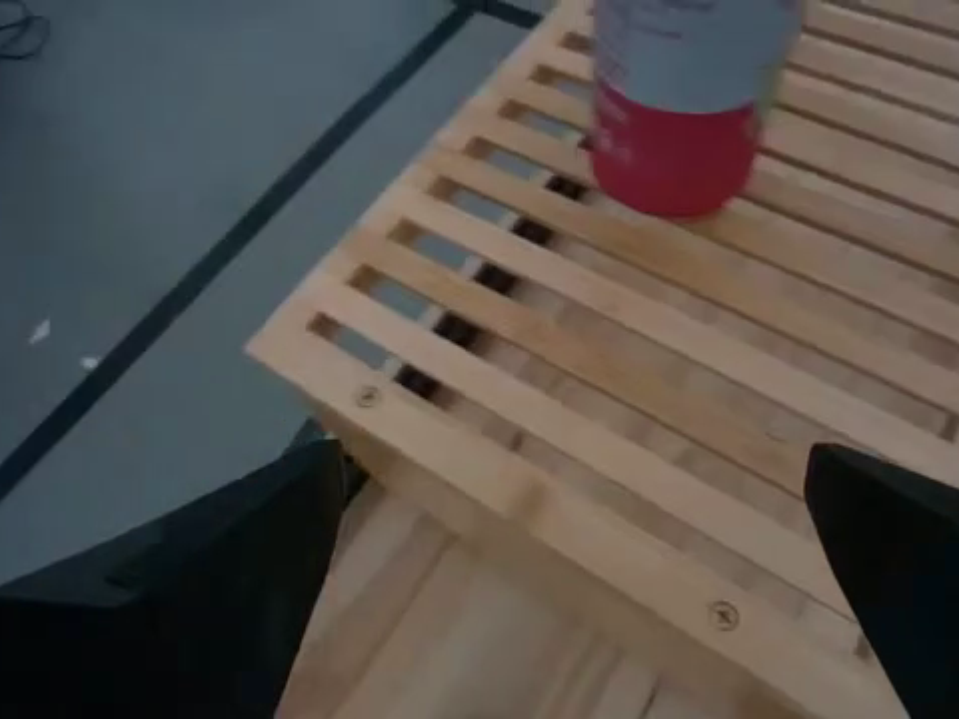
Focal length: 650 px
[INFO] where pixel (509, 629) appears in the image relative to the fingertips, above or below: below
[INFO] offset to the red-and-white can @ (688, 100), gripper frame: 1 inch to the right, then 3 inches up, then 5 inches forward
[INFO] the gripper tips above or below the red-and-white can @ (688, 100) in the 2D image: below
